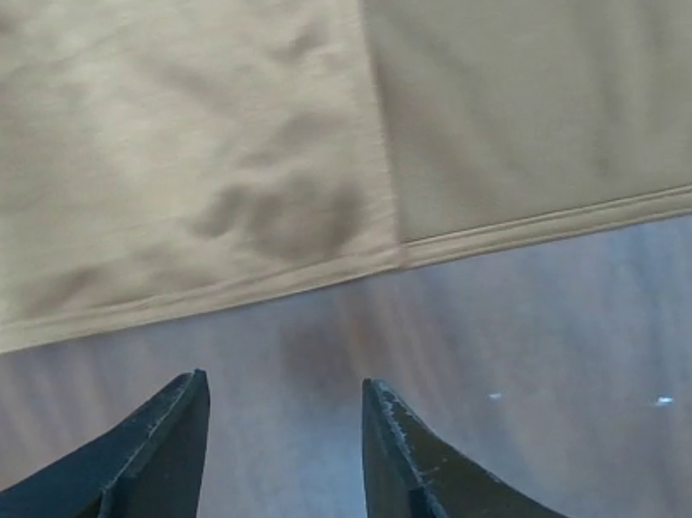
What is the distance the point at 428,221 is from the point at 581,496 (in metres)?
0.093

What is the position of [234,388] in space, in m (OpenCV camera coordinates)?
(-0.035, 0.041, 0.207)

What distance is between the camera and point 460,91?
0.192 metres

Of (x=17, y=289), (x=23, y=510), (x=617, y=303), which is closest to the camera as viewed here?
(x=23, y=510)

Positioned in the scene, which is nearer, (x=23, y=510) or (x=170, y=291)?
(x=23, y=510)

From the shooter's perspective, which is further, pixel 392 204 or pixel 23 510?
pixel 392 204

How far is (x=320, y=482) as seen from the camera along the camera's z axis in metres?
0.206

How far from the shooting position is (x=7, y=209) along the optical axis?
0.213 m

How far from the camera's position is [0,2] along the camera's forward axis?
20.8 cm

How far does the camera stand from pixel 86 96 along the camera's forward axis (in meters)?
0.206

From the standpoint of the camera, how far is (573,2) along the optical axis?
7.33 inches

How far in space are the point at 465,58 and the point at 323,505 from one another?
14.0 centimetres

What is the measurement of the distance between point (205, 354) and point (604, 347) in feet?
0.390

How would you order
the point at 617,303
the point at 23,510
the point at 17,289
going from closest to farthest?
the point at 23,510 < the point at 617,303 < the point at 17,289

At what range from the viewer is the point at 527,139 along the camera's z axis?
0.190 m

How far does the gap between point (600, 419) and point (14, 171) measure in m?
0.197

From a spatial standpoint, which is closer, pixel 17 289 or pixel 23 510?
pixel 23 510

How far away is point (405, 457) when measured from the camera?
97 mm

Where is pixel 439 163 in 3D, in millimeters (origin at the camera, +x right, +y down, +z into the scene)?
(27, -27, 194)

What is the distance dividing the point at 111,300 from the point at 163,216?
0.106 feet

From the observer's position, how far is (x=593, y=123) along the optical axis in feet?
0.616

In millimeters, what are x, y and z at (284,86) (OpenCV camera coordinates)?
(-18, -51, 198)

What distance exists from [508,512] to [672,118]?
14.5 cm
